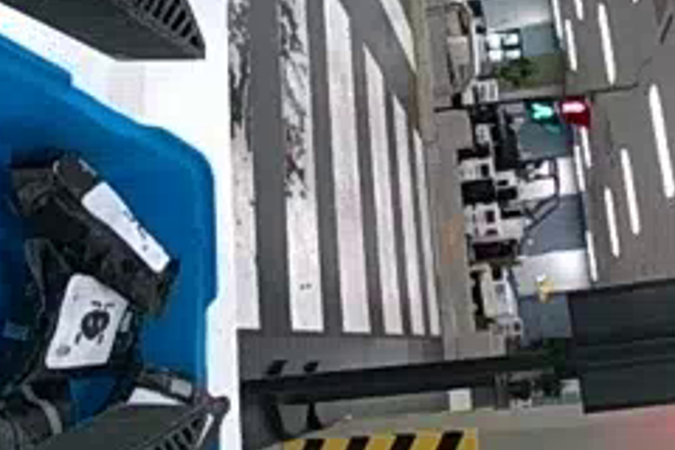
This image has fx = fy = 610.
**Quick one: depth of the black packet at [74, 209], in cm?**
37 cm

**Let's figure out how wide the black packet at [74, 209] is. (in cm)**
5 cm

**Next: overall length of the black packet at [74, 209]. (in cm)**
12 cm

